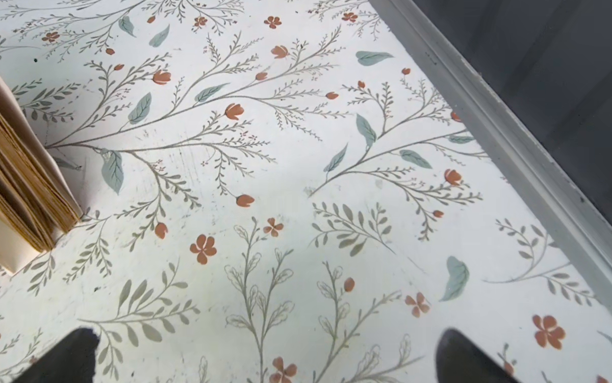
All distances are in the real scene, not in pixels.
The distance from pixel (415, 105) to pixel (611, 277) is 15 cm.
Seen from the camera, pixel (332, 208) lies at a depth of 23 cm.
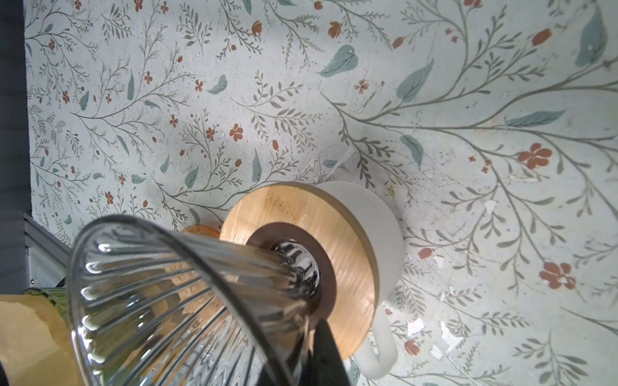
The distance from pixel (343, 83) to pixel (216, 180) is 17 cm.
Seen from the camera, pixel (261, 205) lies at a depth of 14 cm.
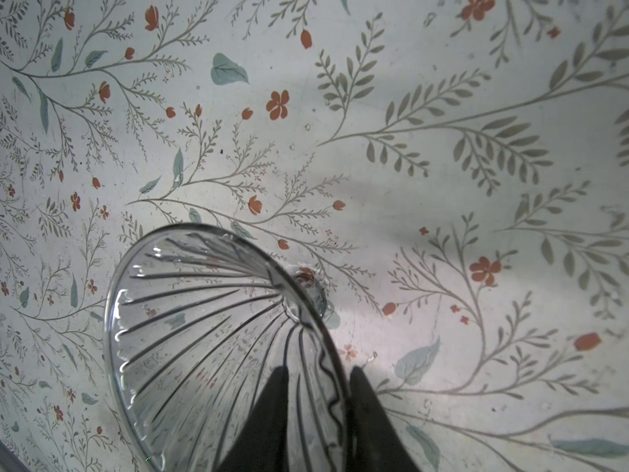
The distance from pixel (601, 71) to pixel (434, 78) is 6 cm.
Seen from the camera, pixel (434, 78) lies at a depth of 13 cm.
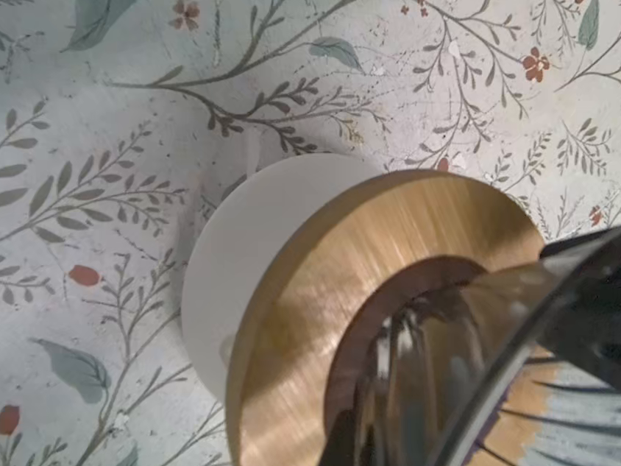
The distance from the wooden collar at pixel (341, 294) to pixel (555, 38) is 22 cm.
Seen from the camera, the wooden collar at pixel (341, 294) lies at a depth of 12 cm.
